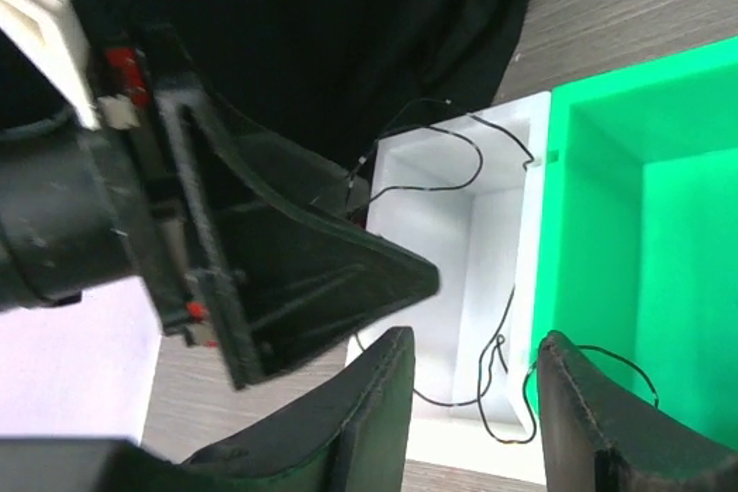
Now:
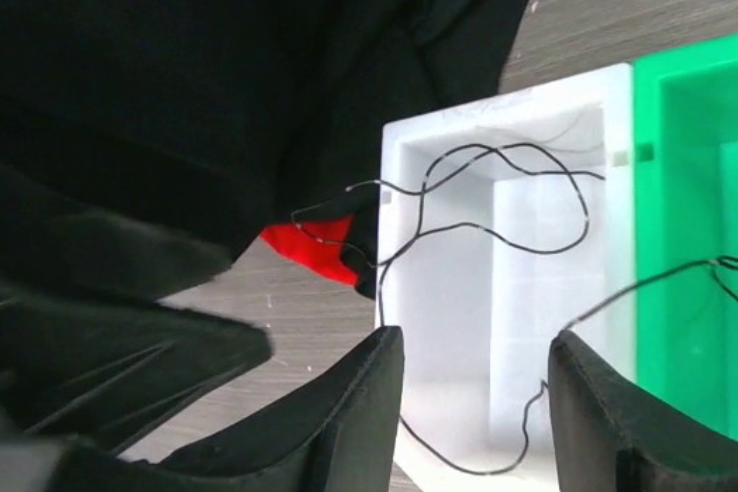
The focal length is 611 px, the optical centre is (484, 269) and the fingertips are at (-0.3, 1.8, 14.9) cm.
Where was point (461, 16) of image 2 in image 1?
[457, 63]
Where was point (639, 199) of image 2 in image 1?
[546, 193]
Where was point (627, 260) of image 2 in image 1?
[535, 240]
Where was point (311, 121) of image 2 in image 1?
[332, 141]
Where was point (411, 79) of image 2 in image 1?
[416, 111]
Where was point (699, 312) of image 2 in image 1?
[602, 289]
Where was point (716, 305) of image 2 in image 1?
[629, 290]
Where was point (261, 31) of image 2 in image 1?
[292, 67]
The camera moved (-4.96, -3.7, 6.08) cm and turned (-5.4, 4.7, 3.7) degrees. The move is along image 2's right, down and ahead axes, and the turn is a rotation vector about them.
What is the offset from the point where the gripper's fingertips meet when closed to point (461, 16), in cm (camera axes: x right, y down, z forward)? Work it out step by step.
Match in image 1: (457, 63)
Lens distortion: small
With the camera's turn undone = (457, 63) rotated by (5.4, -4.7, -3.7) degrees = (389, -1)
Parallax in x = 389 - 461 = -72 px
Pixels from centre = 389 - 484 = -95 px
Depth = (focal length * move right - pixels from centre * move ahead) / parallax = (611 * (-4.96) - (-95) * 6.08) / (-72) = (-3030.56 - (-577.6)) / (-72) = -2452.96 / (-72) = 34.1 cm
Right of the camera = (x - centre x) * depth / focal length = (461 - 484) * 34.1 / 611 = -1.3 cm
Down from the camera = (y - centre y) * depth / focal length = (16 - 269) * 34.1 / 611 = -14.1 cm
From the fingertips = (right, down, depth) - fingertips = (-1.3, -14.1, 34.1) - (-0.3, 1.8, 14.9) = (-1.0, -15.9, 19.2) cm
Would the fingertips close on that exact spot? no
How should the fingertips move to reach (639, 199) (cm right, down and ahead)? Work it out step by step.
Match in image 1: (546, 193)
Lens distortion: small
With the camera's turn undone = (546, 193) rotated by (5.4, -4.7, -3.7) degrees = (489, 132)
Parallax in x = 489 - 639 = -150 px
Pixels from centre = 489 - 484 = 5 px
Depth = (focal length * move right - pixels from centre * move ahead) / parallax = (611 * (-4.96) - 5 * 6.08) / (-150) = (-3030.56 - 30.4) / (-150) = -3060.96 / (-150) = 20.4 cm
Right of the camera = (x - centre x) * depth / focal length = (639 - 484) * 20.4 / 611 = 5.2 cm
Down from the camera = (y - centre y) * depth / focal length = (199 - 269) * 20.4 / 611 = -2.3 cm
From the fingertips = (right, down, depth) - fingertips = (5.2, -2.3, 20.4) - (-0.3, 1.8, 14.9) = (5.5, -4.1, 5.5) cm
Would the fingertips close on that exact spot? no
